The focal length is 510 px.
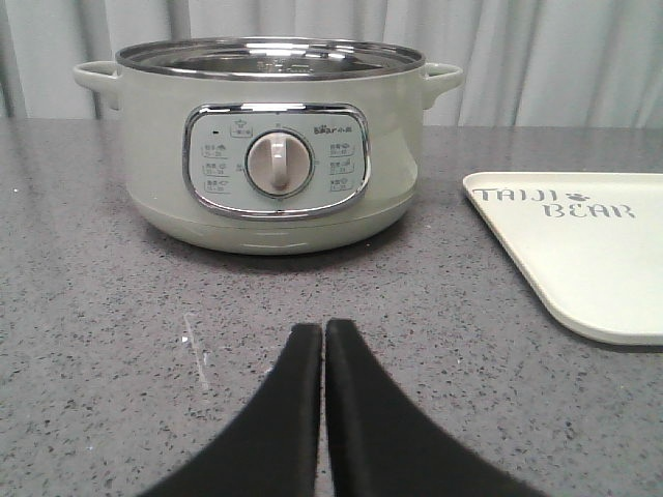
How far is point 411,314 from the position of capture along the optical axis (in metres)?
0.32

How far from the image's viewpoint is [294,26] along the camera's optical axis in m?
0.71

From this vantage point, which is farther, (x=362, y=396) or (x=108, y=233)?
(x=108, y=233)

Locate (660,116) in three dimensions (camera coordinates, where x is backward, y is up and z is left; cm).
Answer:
(-76.6, 16.4, -50.8)

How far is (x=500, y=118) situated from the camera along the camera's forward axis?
77.7 cm

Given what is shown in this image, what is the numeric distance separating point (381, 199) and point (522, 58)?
50.4 cm

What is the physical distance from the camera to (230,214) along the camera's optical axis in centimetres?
33.2

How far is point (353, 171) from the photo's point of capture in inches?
13.15

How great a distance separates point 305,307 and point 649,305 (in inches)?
8.52

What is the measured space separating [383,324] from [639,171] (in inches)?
17.29

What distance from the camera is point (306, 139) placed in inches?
12.44

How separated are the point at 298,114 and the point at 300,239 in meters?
0.09

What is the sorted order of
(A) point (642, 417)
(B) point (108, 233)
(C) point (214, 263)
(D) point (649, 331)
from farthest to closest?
(B) point (108, 233) → (C) point (214, 263) → (D) point (649, 331) → (A) point (642, 417)

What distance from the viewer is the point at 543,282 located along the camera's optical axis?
0.35 meters

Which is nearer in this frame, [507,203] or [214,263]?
[214,263]

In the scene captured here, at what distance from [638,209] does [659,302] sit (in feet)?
0.56

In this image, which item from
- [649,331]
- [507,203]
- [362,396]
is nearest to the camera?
[362,396]

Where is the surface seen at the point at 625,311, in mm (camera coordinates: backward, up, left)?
(-317, -52, -188)

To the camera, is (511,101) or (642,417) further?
(511,101)

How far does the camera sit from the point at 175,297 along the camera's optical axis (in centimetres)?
33.4

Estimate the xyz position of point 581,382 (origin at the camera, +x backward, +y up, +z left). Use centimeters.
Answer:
(-26.9, -8.1, -13.7)

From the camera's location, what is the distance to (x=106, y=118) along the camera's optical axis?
2.534ft

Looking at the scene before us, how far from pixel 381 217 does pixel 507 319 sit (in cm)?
11.1
